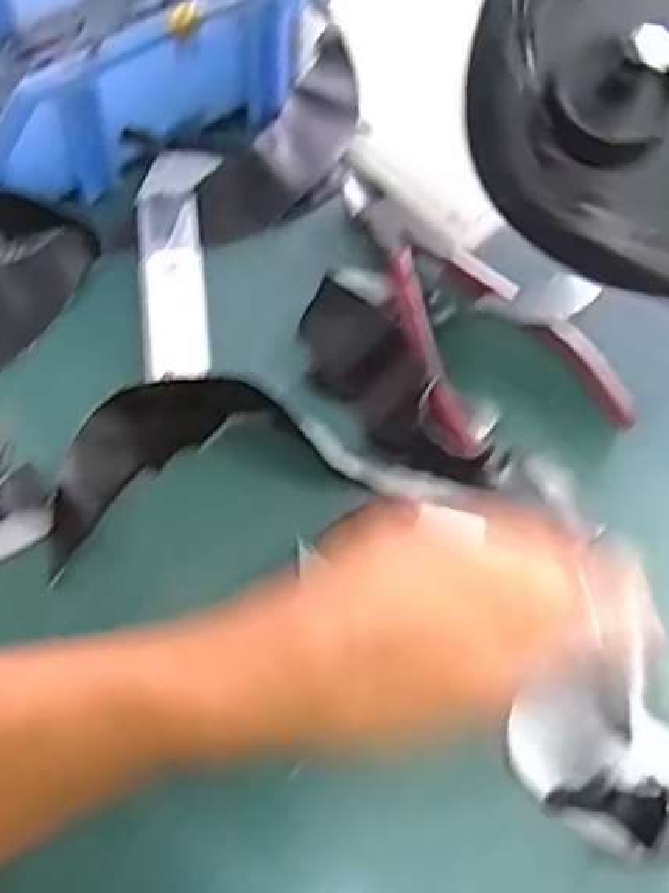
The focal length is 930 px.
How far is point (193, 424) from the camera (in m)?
0.355
